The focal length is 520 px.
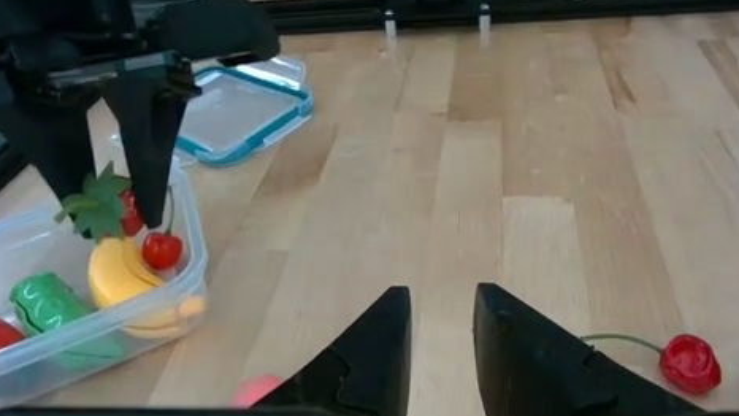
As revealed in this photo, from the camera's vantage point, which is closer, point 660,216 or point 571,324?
point 571,324

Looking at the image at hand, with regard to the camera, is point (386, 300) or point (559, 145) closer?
point (386, 300)

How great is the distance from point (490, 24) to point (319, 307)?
41.8 centimetres

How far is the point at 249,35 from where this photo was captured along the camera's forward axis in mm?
255

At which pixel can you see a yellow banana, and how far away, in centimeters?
[129, 281], 30.0 centimeters

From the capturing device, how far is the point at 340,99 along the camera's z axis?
503mm

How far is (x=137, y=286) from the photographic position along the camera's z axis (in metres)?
0.297

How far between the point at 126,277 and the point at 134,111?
0.340 ft

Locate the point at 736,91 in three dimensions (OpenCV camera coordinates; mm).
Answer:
(311, -99, 419)

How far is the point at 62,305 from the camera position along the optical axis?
0.297 meters

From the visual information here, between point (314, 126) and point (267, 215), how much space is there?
0.120 m

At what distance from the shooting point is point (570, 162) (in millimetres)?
378

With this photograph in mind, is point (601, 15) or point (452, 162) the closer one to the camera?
point (452, 162)

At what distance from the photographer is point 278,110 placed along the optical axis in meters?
0.488

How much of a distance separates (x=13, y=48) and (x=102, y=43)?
0.121 feet

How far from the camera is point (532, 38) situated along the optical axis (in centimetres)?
54.6

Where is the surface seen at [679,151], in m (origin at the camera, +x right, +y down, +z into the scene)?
(0.230, -0.042, 0.369)

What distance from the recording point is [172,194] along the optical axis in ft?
1.112
